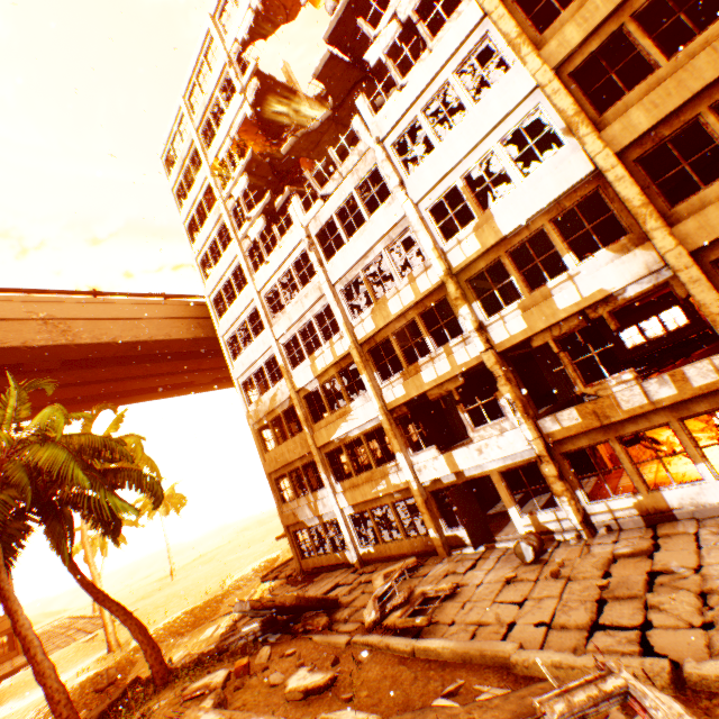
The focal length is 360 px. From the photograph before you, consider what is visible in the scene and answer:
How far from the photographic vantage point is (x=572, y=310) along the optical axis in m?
9.84

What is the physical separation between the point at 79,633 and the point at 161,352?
24850 mm

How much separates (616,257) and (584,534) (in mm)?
7509

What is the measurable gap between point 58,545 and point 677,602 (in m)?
18.9

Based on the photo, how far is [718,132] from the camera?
781 centimetres

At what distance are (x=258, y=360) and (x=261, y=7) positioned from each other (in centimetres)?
1745

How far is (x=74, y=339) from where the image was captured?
66.6 ft

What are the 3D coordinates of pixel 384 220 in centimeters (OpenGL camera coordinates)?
(96, 529, -1370)

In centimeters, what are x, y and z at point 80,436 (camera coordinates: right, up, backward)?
(-1121, -309, -1443)

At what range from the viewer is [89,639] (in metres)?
25.7

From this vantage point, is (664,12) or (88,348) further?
(88,348)

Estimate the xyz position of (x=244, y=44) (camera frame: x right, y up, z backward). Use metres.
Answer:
(-6.28, 17.19, -19.61)

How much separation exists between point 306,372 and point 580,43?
14.7 m

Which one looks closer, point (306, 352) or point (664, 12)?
point (664, 12)

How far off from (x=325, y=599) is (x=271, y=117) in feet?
90.2

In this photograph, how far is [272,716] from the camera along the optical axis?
6.52 meters

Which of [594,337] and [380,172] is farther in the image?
[594,337]

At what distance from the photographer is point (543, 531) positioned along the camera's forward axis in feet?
36.1

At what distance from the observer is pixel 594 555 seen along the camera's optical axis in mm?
8891

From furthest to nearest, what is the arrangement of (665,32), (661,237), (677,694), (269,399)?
(269,399) > (665,32) > (661,237) > (677,694)

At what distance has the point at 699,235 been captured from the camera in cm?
805

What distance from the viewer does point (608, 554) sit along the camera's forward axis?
342 inches

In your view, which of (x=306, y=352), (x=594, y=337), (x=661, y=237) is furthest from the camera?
(x=594, y=337)
